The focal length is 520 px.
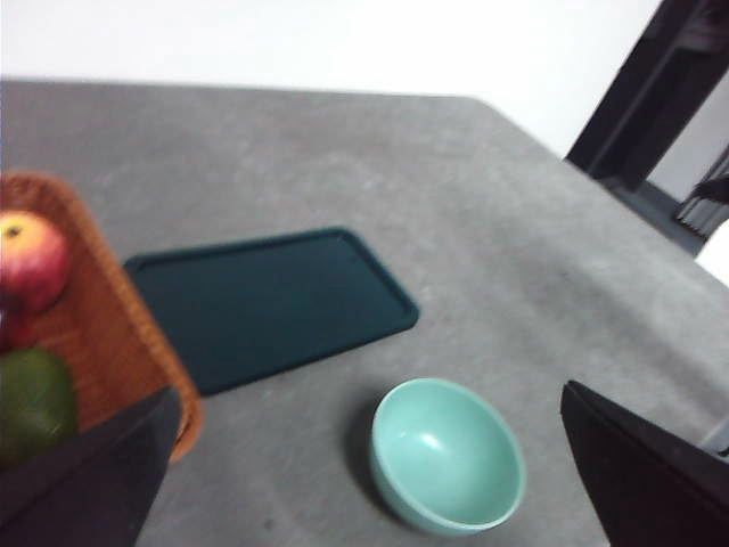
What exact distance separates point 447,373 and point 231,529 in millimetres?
256

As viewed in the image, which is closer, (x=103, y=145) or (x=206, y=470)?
(x=206, y=470)

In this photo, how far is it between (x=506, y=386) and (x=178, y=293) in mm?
341

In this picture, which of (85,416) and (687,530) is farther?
(85,416)

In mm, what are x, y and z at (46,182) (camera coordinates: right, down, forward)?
(-276, -77, 439)

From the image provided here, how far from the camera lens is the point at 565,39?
129.7 centimetres

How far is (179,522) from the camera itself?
34.3 centimetres

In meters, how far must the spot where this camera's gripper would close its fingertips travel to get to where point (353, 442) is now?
0.329

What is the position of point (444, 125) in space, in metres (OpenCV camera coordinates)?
(0.141, -0.293, 1.025)

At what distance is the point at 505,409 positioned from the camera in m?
0.518

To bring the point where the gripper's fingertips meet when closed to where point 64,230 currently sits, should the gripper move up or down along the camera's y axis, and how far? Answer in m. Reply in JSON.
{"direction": "up", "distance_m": 0.065}

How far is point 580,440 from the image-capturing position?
0.111 meters

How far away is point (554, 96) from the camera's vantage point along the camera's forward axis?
4.748 ft

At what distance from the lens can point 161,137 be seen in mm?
664

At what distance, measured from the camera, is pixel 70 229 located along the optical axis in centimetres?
42.2

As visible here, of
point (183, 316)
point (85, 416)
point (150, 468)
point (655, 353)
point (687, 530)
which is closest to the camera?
point (687, 530)

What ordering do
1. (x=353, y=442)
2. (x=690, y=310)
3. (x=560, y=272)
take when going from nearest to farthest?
(x=353, y=442)
(x=560, y=272)
(x=690, y=310)

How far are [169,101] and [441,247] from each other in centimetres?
43.8

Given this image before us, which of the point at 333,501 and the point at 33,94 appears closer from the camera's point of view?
the point at 333,501

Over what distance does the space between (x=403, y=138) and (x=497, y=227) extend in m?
0.251

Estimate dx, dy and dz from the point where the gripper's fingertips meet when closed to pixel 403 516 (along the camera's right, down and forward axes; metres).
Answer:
(0.021, 0.147, 0.254)

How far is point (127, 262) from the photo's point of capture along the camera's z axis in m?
0.483

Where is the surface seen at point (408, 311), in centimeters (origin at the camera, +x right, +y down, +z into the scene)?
(3.9, 4.2, 57.0)

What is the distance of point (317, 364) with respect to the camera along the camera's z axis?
47.9cm

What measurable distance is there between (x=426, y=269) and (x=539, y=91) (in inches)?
37.92

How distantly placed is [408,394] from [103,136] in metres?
0.484

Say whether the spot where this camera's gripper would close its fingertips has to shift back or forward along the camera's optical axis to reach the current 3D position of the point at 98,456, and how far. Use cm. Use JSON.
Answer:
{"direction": "back", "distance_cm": 3.2}
